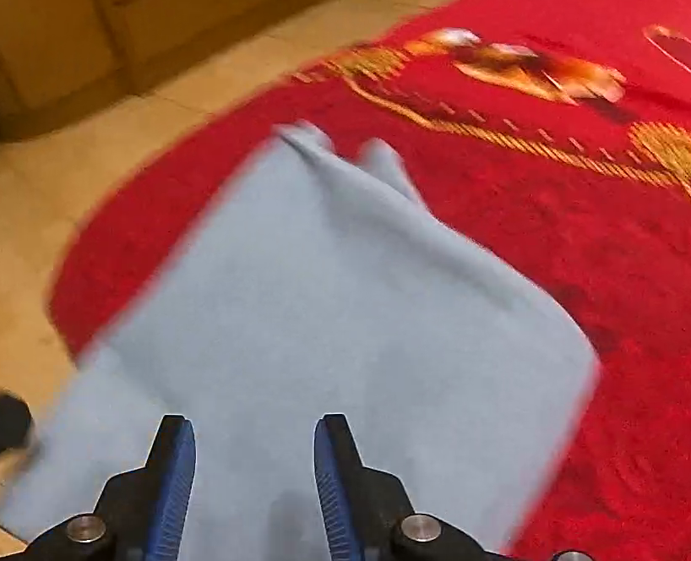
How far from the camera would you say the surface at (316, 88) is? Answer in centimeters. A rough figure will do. 43 centimeters
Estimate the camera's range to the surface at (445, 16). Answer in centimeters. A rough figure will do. 54 centimeters
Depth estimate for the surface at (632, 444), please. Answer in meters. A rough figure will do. 0.18 meters
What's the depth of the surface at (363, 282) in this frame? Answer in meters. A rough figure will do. 0.19 meters
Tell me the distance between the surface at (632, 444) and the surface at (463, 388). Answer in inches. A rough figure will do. 3 inches
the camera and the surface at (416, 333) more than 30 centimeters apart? no
